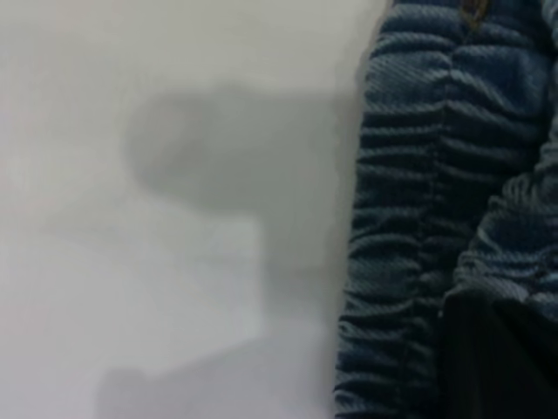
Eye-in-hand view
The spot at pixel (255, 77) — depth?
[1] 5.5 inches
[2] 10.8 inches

1

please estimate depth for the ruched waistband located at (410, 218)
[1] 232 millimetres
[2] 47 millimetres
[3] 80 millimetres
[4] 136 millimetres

4

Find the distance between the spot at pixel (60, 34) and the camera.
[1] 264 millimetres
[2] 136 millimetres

2

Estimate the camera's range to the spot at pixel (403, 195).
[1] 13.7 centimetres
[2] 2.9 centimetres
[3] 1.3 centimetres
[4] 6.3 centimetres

1

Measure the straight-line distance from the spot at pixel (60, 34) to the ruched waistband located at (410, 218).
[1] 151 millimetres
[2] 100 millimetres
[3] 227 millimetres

2

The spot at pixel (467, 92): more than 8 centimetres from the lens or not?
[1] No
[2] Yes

2

